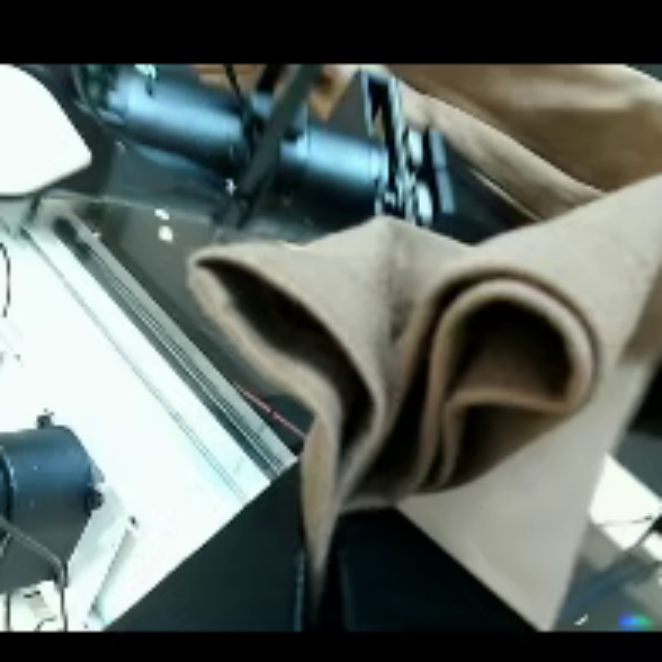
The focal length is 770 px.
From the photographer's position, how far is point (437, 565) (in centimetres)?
11.4

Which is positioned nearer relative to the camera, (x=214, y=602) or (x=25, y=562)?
(x=214, y=602)

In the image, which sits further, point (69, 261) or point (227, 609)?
point (69, 261)

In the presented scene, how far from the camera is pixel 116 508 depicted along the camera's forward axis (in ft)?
2.171

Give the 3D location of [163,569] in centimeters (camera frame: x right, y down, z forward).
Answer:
(-14.0, 19.9, 63.0)

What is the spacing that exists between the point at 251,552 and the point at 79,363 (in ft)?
2.093

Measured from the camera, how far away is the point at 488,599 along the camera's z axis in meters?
0.106

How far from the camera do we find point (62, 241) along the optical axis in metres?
0.758

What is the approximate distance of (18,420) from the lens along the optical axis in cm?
77.2

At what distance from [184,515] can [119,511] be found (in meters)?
0.074

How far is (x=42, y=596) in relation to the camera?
2.389ft

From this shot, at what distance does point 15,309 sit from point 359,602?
0.748 m

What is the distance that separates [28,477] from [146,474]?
9.9 cm

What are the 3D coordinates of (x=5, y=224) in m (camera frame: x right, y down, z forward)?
(-0.332, -0.109, 0.788)

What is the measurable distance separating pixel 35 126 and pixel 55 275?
451mm

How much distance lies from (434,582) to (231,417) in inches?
20.25

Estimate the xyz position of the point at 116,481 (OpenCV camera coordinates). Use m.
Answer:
(-0.191, 0.134, 0.676)

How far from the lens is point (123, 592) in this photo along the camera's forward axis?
67.1cm

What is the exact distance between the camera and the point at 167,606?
3.92 inches

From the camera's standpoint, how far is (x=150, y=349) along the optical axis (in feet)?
2.157

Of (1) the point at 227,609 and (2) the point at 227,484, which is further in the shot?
(2) the point at 227,484
